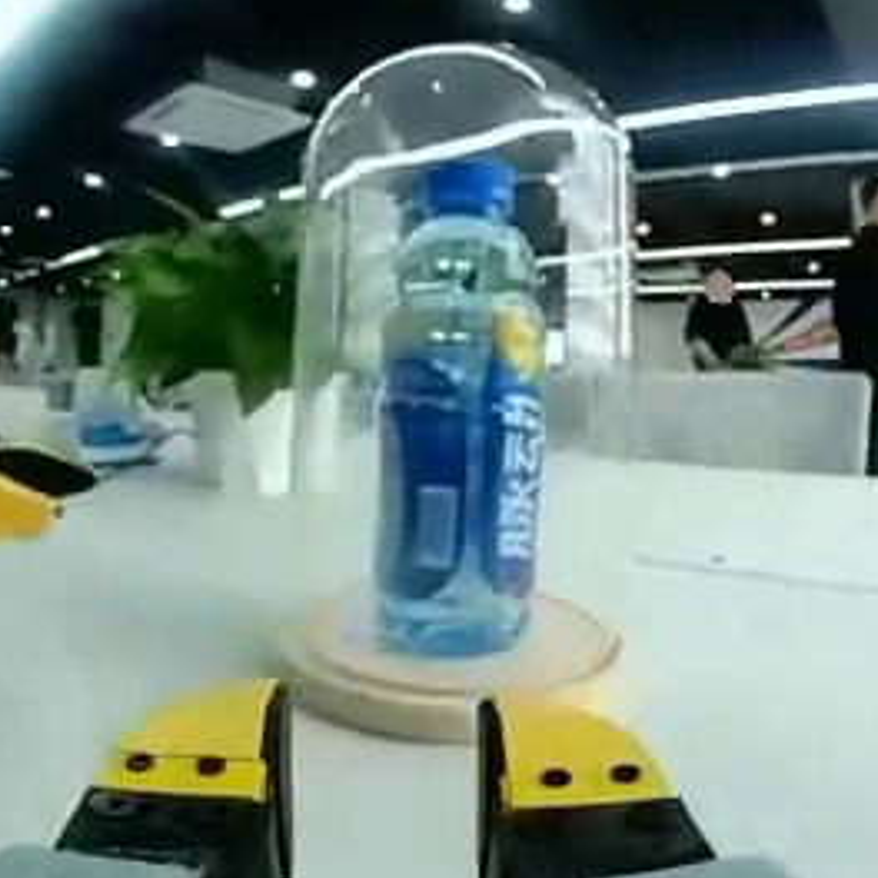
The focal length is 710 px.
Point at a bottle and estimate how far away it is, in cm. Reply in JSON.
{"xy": [467, 324], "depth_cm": 27.5}
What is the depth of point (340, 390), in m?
0.32
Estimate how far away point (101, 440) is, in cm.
83.5
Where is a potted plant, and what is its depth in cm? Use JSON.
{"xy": [214, 284], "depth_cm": 65.1}
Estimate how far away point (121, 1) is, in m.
3.07
